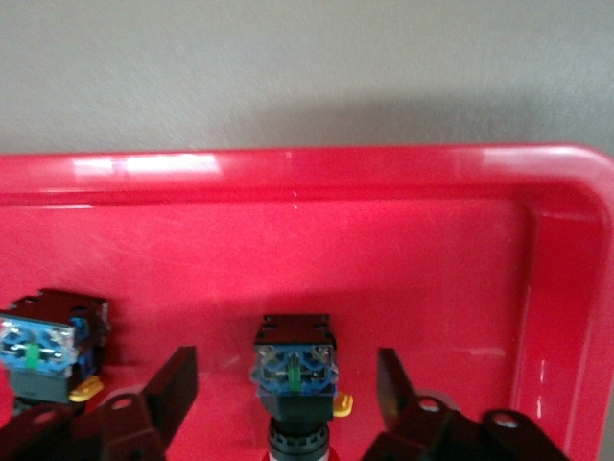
Depth-wise, which is further back, the spot at (512, 142) or the spot at (579, 169)?

the spot at (512, 142)

What's the camera depth reading for the button at (294, 360)? A rough figure will do.

6 inches

Please report the distance between the lens and the spot at (321, 249). A rough figure will do.

7 inches

what's the real distance the spot at (579, 169) to the button at (294, 360)
A rough figure will do.

5 inches

Camera-to-spot at (225, 320) range? A rough figure will do.

7 inches

